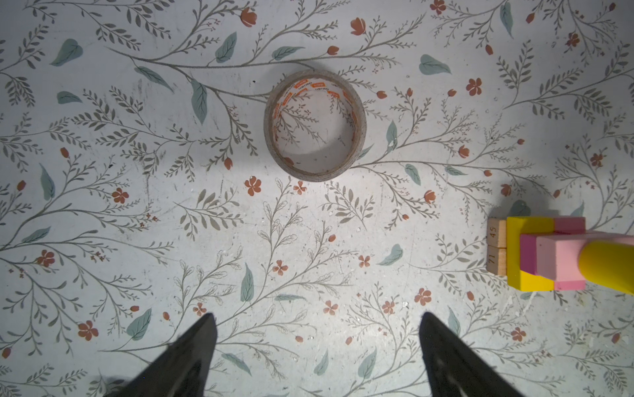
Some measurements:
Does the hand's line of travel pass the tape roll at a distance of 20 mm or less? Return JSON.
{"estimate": false}
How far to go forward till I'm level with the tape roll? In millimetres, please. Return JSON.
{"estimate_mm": 163}
